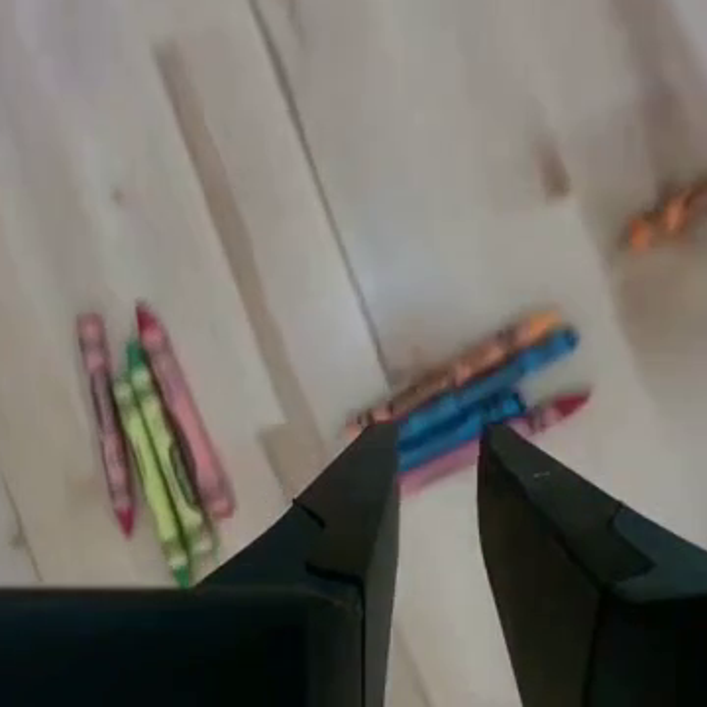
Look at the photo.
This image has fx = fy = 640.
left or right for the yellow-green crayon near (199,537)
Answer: Left for the yellow-green crayon near (199,537).
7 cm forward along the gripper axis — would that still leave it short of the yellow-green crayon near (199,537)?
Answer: Yes.
